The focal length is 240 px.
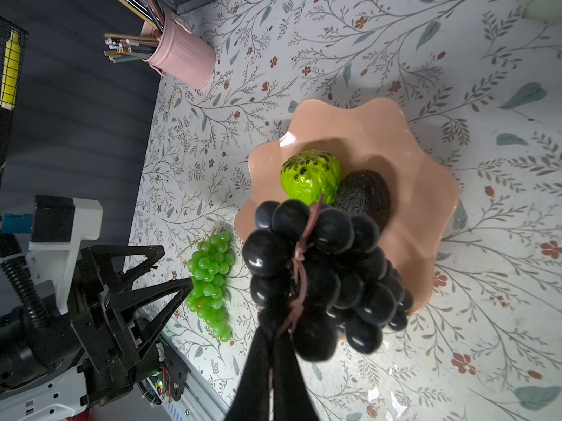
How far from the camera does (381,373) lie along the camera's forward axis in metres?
0.281

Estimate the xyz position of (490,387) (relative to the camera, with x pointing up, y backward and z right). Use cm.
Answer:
(-15.4, -23.0, 19.6)

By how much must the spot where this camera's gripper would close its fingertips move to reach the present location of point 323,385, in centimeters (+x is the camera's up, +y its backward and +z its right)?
(-16.8, -22.3, 5.8)

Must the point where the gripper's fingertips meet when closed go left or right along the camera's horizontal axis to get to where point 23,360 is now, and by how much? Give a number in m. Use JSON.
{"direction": "left", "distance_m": 0.207}

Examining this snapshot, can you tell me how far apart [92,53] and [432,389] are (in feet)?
2.781

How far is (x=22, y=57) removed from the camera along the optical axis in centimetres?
37.6

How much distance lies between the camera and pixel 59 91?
50.9cm

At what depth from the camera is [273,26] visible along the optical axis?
0.412m

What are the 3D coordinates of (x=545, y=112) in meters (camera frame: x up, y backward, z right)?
(0.083, -0.221, 0.240)

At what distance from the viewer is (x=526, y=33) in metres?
0.231

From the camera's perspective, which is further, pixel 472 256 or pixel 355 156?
pixel 355 156

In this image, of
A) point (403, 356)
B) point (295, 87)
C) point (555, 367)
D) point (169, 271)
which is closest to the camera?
point (555, 367)

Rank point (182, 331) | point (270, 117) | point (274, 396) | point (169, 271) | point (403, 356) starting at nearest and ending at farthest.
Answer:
point (274, 396)
point (403, 356)
point (270, 117)
point (182, 331)
point (169, 271)

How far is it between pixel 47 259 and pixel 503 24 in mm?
474

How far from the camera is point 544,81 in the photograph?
222 millimetres

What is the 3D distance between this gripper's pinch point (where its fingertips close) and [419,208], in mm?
204

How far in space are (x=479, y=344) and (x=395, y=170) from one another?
17.7cm

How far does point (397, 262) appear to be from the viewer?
0.828 ft

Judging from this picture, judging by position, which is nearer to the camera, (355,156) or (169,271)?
(355,156)

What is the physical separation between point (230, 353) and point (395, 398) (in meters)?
0.265

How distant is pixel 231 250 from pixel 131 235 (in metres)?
0.403

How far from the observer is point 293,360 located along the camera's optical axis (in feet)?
0.246

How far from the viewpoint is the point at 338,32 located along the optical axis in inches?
13.42

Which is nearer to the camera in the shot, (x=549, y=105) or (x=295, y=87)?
(x=549, y=105)

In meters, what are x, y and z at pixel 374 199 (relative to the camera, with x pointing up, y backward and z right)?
(0.011, -0.244, 0.095)

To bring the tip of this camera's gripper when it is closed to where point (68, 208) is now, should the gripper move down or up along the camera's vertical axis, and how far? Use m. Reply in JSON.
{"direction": "up", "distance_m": 0.051}
